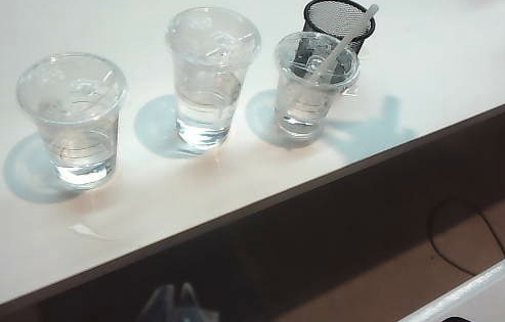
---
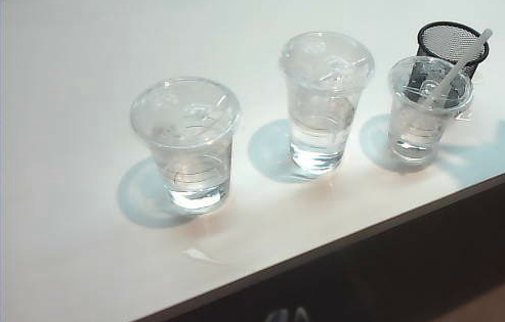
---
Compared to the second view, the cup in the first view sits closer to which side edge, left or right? Left.
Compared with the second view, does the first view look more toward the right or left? Right.
